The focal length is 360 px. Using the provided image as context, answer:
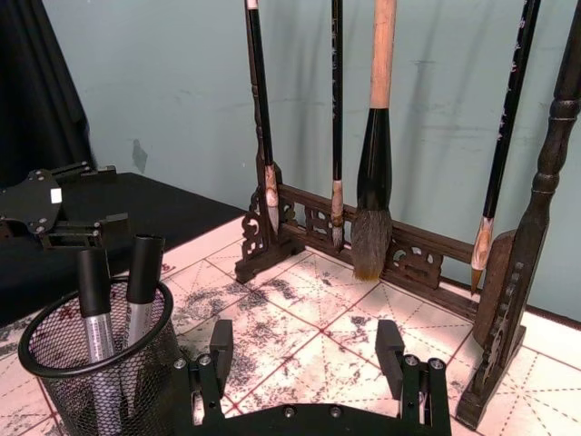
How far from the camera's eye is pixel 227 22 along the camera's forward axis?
49.0cm

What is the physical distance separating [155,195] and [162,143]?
0.112 metres

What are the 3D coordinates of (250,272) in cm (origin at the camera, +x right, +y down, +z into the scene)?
(-4.4, 6.2, 41.4)

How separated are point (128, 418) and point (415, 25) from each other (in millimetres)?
395

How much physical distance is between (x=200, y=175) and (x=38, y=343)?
1.538ft

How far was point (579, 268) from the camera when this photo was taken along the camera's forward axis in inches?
12.40

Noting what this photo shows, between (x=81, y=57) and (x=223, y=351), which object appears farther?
(x=81, y=57)

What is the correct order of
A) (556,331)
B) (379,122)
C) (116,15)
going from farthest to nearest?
(116,15) → (556,331) → (379,122)

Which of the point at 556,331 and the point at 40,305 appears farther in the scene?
the point at 40,305

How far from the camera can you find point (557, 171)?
0.196 m

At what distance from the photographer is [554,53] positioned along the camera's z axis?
281 mm

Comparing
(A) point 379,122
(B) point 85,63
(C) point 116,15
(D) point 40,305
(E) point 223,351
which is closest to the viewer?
(E) point 223,351

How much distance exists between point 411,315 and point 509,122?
8.24 inches

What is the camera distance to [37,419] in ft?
0.899

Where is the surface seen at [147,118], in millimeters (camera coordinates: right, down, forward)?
(-283, -201, 718)

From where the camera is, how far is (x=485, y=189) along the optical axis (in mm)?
347

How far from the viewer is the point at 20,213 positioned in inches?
12.07

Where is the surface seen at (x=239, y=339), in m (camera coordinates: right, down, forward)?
(-0.046, 0.113, 0.334)

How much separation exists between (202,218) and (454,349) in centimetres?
40.1

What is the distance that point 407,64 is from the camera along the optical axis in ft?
1.162

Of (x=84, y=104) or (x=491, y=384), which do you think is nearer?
(x=491, y=384)

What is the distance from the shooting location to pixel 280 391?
0.280 metres

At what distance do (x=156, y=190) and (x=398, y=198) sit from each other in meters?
0.488
